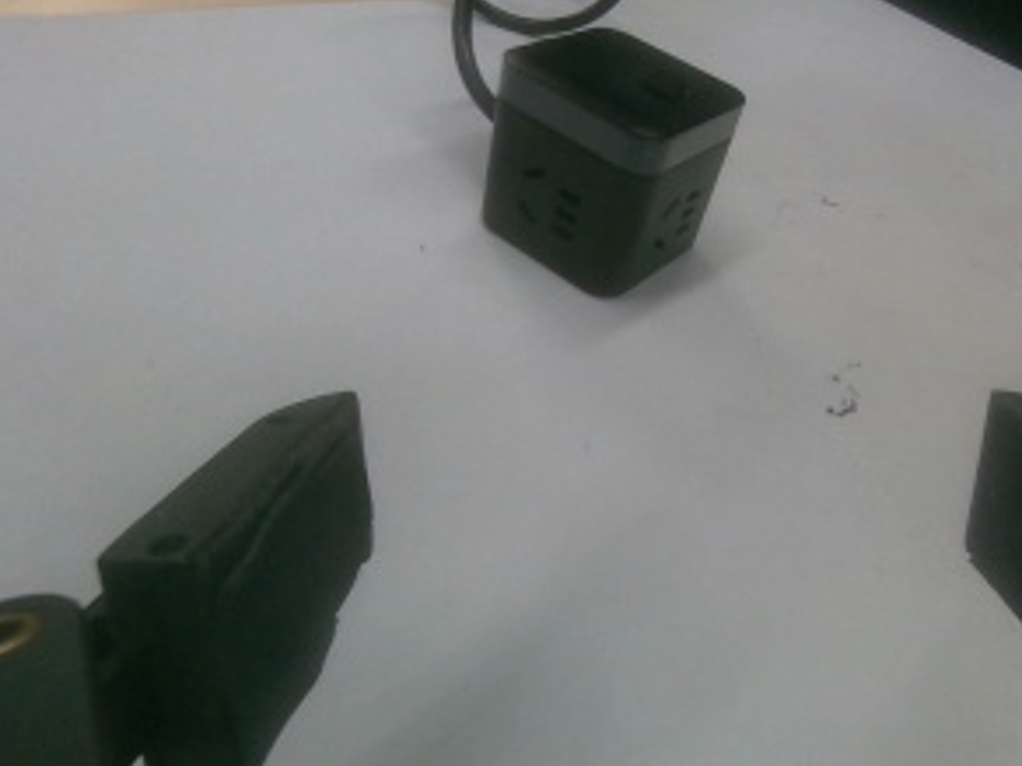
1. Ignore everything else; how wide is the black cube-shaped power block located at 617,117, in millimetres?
Roughly 72 millimetres.
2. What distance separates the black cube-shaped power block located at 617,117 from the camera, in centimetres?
That's 20.7 centimetres.
